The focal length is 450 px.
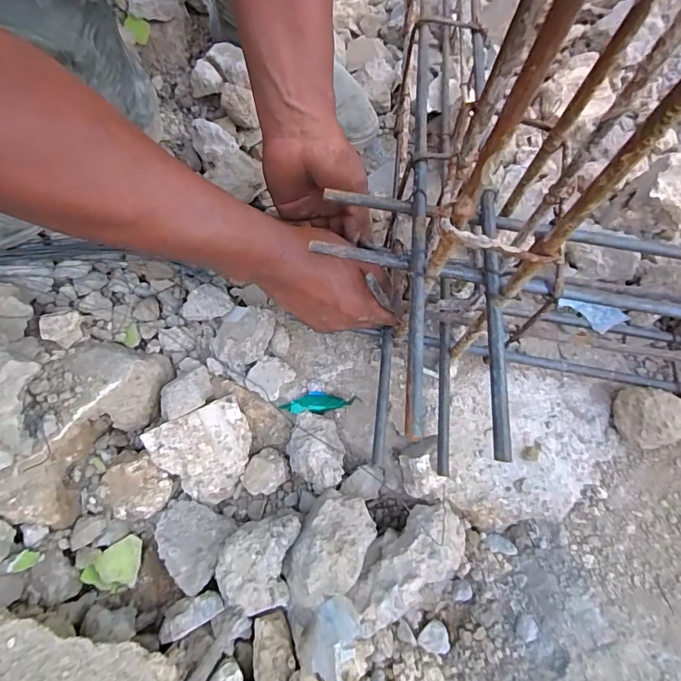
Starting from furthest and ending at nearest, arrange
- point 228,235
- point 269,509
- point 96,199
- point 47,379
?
point 269,509, point 47,379, point 228,235, point 96,199

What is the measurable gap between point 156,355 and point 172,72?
0.370 meters

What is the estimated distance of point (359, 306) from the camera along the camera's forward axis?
36.4 cm

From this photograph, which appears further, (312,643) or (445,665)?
(445,665)

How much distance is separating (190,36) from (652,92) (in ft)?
1.897

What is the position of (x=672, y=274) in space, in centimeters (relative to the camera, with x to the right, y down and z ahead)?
(30.0, -6.4, 41.1)

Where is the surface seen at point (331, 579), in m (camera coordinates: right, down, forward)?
(-0.008, 0.161, 0.329)

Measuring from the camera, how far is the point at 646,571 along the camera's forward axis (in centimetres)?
39.0

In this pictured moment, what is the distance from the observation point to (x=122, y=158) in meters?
0.249

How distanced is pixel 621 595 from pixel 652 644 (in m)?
0.033

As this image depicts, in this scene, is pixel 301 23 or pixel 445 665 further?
pixel 445 665

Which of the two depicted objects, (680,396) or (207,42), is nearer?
(680,396)

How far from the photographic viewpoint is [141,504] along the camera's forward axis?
37.0cm

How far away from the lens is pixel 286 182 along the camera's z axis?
0.393 metres

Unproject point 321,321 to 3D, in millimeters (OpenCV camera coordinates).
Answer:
(-17, -20, 379)

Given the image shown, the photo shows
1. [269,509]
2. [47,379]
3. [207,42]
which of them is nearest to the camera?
[47,379]

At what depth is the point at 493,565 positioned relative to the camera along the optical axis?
1.327 feet

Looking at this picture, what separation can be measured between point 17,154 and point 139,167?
0.062 meters

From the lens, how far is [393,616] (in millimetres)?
336

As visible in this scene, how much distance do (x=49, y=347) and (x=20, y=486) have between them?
0.357 feet

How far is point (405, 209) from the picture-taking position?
1.093ft

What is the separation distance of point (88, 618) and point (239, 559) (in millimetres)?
114

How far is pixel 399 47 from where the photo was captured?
0.600 m
